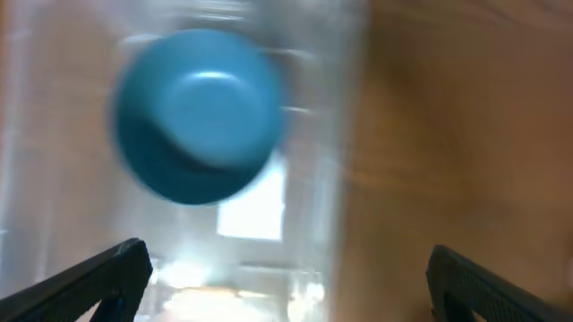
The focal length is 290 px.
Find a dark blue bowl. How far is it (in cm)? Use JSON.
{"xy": [200, 97], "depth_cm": 33.4}
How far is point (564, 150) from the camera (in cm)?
38.2
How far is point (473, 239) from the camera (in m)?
0.38
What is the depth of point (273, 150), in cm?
30.6
